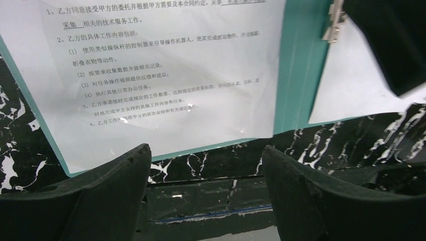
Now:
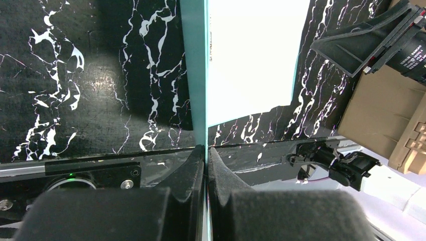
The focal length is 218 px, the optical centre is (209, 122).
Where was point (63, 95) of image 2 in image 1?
[12, 111]
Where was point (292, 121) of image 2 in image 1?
[380, 141]
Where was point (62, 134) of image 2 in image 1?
[24, 163]
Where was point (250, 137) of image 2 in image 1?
[311, 163]
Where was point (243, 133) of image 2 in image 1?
[301, 159]
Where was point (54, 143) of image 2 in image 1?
[15, 175]
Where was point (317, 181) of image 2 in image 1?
hidden
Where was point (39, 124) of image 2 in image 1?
out of view
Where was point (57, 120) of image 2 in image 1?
[12, 144]
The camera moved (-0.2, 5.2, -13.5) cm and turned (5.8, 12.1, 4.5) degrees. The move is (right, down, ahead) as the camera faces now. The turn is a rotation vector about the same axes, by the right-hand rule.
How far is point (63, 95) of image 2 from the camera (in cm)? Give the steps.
In image 1: (12, 111)
Lens distortion: small
Without the rotation = (12, 111) rotated by (-5.8, -12.1, -4.5) degrees = (-94, 155)
Parallax in x = -94 - 63 = -157 px
Pixels from centre = -94 - 209 = -303 px
Depth = (focal length * move right - pixels from centre * move ahead) / parallax = (218 * (-0.2) - (-303) * (-13.5)) / (-157) = (-43.6 - 4090.5) / (-157) = -4134.1 / (-157) = 26.3 cm
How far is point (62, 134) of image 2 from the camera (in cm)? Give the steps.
In image 1: (24, 163)
Lens distortion: small
Without the rotation = (24, 163) rotated by (-5.8, -12.1, -4.5) degrees = (-77, 221)
Parallax in x = -77 - 62 = -139 px
Pixels from centre = -77 - 209 = -286 px
Depth = (focal length * move right - pixels from centre * move ahead) / parallax = (218 * (-0.2) - (-286) * (-13.5)) / (-139) = (-43.6 - 3861) / (-139) = -3904.6 / (-139) = 28.1 cm
